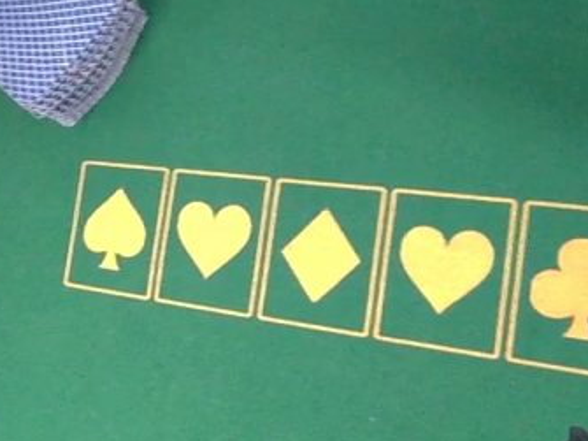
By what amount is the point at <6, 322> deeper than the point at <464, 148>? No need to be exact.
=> 0.05 m
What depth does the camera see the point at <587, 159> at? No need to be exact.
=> 0.24 m
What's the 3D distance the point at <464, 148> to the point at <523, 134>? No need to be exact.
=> 0.02 m
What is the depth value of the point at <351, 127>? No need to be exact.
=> 0.26 m
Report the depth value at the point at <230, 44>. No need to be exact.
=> 0.28 m
